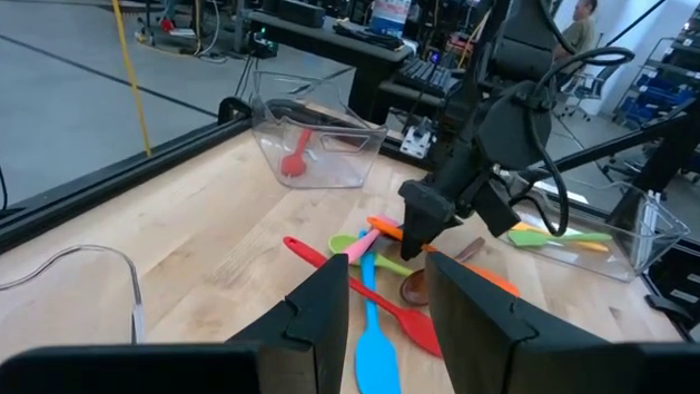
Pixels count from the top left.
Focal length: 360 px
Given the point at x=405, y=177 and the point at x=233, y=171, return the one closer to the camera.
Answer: the point at x=233, y=171
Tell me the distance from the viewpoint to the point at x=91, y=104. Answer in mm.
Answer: 2546 mm
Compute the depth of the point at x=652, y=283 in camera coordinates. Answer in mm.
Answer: 557 mm
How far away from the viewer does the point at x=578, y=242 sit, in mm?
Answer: 598 mm
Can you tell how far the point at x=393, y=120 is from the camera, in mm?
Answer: 1072 mm
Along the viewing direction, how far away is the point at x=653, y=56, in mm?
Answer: 4565 mm
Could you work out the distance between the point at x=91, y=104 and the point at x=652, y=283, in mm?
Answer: 3149 mm
